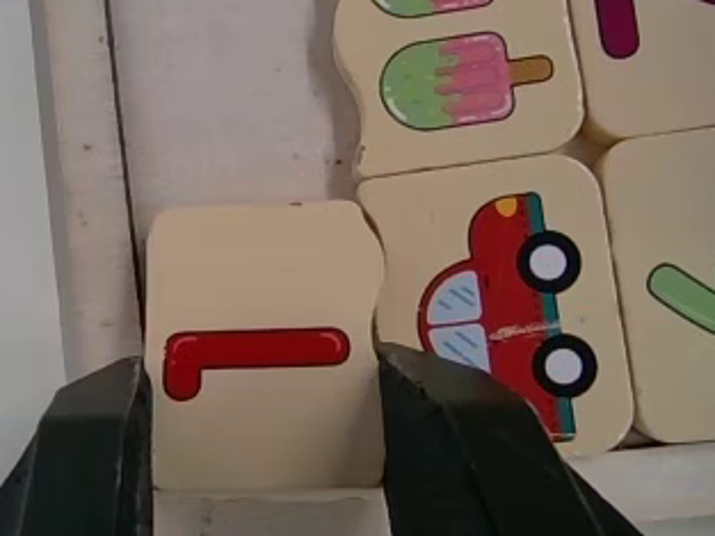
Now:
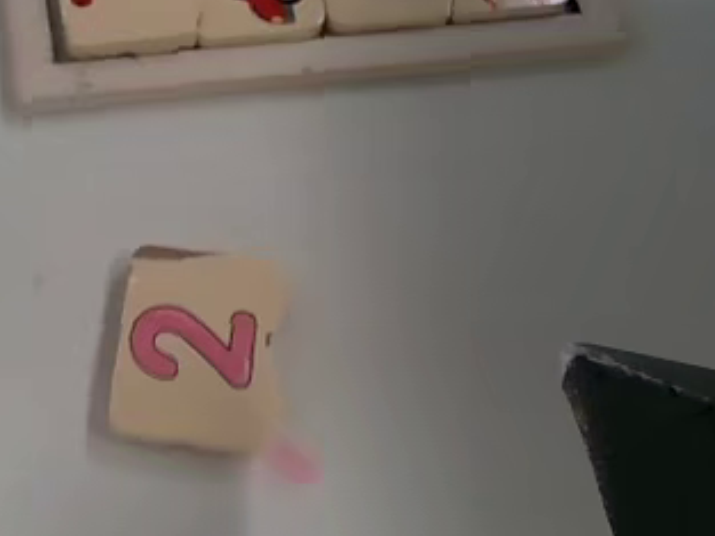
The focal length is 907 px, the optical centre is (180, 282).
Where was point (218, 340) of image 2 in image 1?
out of view
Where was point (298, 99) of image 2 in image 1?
out of view
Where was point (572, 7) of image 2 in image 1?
out of view
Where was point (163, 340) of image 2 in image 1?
out of view
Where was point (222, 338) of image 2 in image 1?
out of view
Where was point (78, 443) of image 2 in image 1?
out of view
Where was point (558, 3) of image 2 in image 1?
out of view
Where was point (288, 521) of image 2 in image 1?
out of view
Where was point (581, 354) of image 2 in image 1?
on the gripper
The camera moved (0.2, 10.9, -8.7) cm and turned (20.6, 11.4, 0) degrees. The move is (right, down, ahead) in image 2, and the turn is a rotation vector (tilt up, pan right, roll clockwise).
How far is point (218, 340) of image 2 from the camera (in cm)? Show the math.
Same point in image 1: out of view, so can't triangulate
Depth by eye ~ 15.8 cm
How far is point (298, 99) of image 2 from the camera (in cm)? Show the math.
Same point in image 1: out of view, so can't triangulate
Depth by eye ~ 18.4 cm
